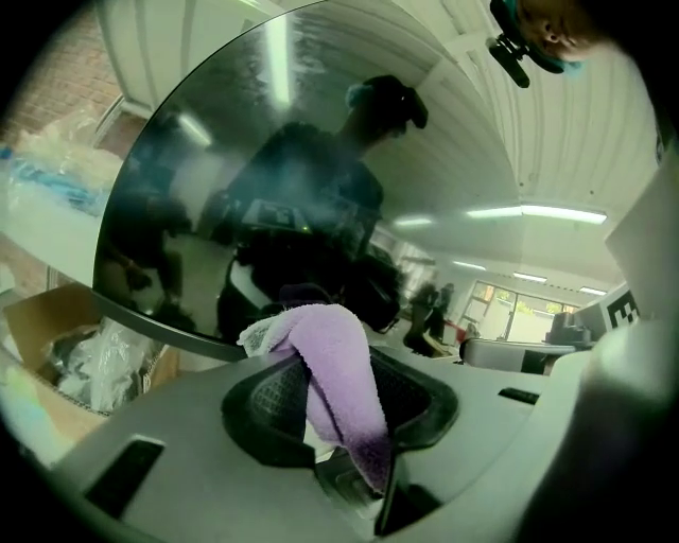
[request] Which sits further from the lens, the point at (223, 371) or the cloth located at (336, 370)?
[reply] The cloth located at (336, 370)
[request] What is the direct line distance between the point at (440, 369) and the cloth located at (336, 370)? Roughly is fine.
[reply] 6 cm
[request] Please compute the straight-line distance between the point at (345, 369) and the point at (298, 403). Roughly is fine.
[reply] 5 cm
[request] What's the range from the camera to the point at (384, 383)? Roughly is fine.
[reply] 8 cm
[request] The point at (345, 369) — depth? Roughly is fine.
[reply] 8 cm
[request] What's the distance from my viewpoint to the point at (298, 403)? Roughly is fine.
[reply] 9 cm
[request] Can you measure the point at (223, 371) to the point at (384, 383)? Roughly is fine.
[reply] 9 cm
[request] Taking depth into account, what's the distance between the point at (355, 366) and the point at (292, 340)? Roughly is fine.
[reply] 4 cm
